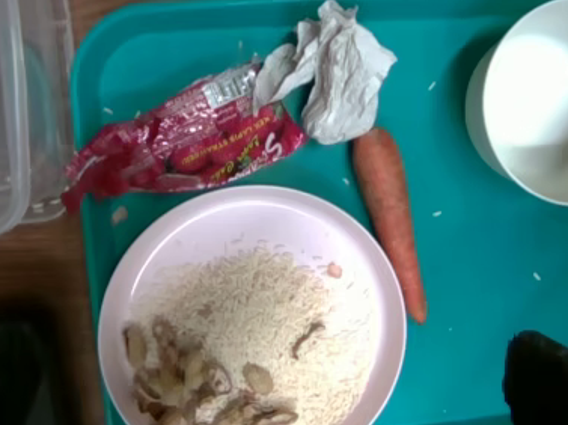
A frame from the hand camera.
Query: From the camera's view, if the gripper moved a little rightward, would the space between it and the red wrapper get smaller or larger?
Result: larger
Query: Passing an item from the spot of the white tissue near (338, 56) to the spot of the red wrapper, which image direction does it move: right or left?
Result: left
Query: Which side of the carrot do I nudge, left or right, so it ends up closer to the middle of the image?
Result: right
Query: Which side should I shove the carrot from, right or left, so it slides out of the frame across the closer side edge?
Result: left
